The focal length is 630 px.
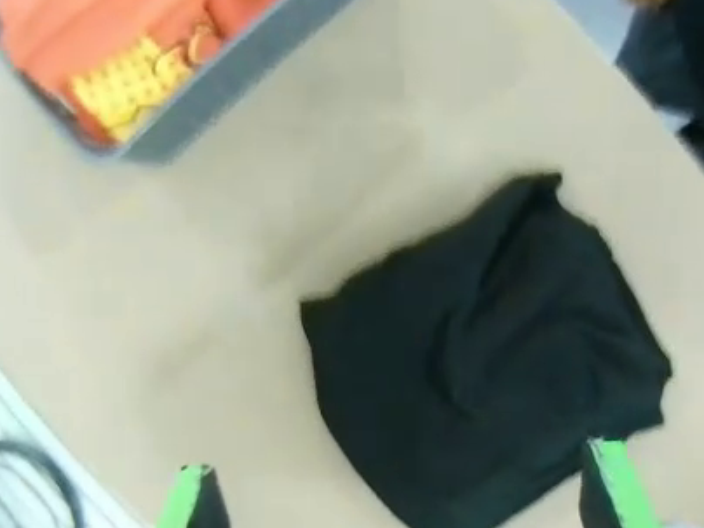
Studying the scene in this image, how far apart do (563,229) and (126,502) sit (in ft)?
1.500

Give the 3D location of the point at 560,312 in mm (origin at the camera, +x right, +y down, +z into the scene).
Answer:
(154, 35, 452)

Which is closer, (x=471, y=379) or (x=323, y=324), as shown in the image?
(x=471, y=379)

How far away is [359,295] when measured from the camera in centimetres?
47.4

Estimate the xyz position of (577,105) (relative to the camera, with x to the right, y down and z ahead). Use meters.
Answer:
(0.191, -0.140, 0.514)

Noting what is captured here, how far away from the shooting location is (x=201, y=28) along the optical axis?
1.336ft

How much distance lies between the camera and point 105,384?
0.538 metres

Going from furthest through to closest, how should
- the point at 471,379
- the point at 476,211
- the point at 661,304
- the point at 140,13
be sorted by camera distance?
the point at 661,304 → the point at 476,211 → the point at 471,379 → the point at 140,13

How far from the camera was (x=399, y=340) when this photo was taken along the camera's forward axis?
0.463 meters

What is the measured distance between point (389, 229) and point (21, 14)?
32.9cm

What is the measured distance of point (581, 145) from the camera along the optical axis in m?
0.514

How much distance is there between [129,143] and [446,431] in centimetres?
30.6

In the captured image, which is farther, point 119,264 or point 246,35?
point 119,264

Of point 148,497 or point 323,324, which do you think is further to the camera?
point 148,497

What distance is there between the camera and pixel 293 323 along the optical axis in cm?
52.9

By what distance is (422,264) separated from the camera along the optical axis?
0.466 metres

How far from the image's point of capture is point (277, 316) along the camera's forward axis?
0.529 m

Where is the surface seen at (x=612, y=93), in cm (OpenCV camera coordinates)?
(22.4, -15.4, 51.2)

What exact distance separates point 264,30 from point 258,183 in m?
0.141

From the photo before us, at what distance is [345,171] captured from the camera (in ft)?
1.717

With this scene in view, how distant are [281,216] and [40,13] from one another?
25.8cm

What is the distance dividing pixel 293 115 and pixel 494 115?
0.168m

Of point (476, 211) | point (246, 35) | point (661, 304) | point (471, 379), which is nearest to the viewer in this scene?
point (246, 35)
